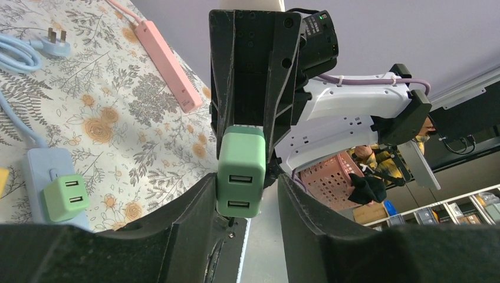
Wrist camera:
Panning which way, left or right, would carry the green plug at pixel [65, 194] out of view before it ever reaches the centre?
Answer: Right
Suppose a camera move to centre the yellow plug at pixel [4, 171] is too small. Which side of centre will the yellow plug at pixel [4, 171] still be on, right or left?
Answer: Left
If a marble started at the yellow plug at pixel [4, 171] and rolled straight toward the left edge of the photo, would it cross the photo's centre line?
Answer: No
